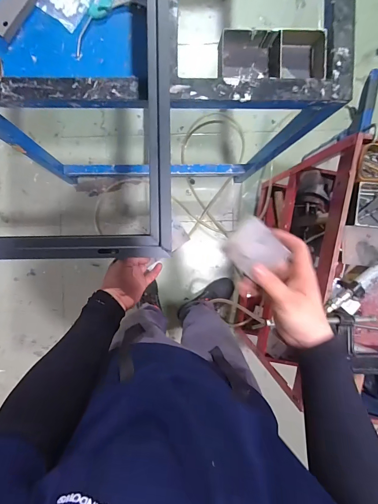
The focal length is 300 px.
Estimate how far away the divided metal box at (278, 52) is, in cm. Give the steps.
Opposite edges: (218, 54), (325, 54)
True size ≈ 21.7 cm
Apparent size = 325 − 218 = 107 px
Distance = focal length × true size ÷ apparent size = 300 × 21.7 ÷ 107 = 60.8 cm
